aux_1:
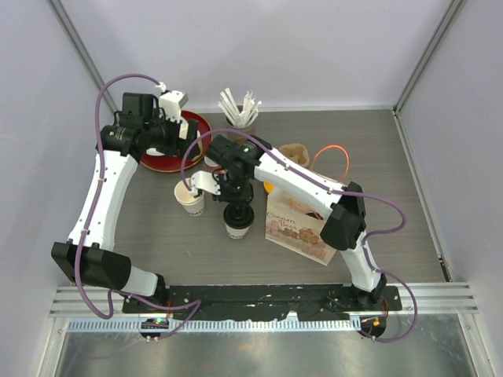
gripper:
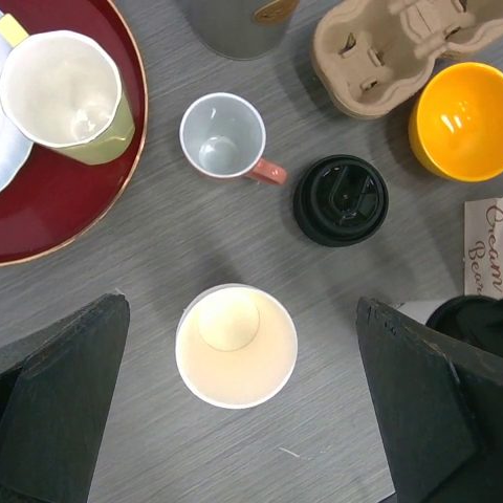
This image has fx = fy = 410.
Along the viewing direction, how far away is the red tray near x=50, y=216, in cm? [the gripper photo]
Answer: 39 centimetres.
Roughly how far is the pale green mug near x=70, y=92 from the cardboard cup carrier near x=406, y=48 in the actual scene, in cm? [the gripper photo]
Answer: 31 centimetres.
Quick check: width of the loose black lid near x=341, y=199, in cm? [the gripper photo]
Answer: 9 centimetres.
